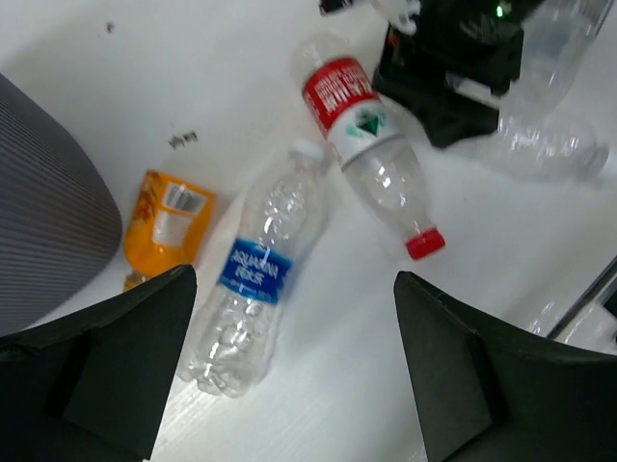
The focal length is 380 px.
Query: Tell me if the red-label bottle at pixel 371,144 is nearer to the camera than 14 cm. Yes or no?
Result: no
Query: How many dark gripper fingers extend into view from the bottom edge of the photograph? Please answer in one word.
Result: Two
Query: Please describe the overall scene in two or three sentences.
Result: Plastic bottles and an orange container lie scattered on a white surface, viewed from a camera near a gripper. Dark gripper parts intrude from the bottom of the view, and a dark grey ridged object stands at the left. Further dark equipment is visible near the top.
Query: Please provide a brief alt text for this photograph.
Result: Plastic bottles lying on a white surface
